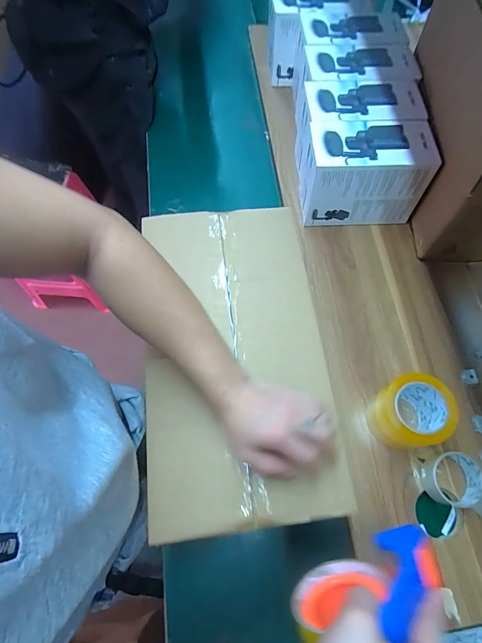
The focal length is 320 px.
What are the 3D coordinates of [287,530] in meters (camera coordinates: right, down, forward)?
(0.079, 0.348, 0.486)

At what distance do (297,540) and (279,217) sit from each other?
522 millimetres

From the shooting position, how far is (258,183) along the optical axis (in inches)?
50.53

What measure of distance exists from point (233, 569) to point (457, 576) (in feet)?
1.161

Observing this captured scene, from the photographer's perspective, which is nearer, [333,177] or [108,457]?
[108,457]

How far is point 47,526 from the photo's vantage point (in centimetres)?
19.9

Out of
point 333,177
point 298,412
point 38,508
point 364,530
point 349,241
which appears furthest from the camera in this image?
point 349,241

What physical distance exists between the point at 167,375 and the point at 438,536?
51.7 centimetres

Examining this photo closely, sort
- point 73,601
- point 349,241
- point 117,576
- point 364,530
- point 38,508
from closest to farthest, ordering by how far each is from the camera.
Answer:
point 38,508, point 73,601, point 117,576, point 364,530, point 349,241

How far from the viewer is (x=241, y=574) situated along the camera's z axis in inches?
17.97

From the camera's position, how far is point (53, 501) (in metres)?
0.207

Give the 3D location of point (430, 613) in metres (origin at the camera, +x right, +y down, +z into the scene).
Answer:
(0.146, 0.224, 0.210)

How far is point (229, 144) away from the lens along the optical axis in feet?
4.282

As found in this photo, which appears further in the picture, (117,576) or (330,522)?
(330,522)

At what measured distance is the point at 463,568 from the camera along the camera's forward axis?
441mm

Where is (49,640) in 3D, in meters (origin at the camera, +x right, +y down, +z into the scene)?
(-0.138, 0.232, 0.215)

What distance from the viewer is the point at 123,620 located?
75.1 cm

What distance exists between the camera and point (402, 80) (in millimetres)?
708

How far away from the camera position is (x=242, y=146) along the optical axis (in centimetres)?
126.6

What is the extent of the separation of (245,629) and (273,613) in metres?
0.045

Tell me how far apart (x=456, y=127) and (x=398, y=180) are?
0.556 metres

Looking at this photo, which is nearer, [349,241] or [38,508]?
[38,508]

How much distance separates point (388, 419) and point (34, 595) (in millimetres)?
474
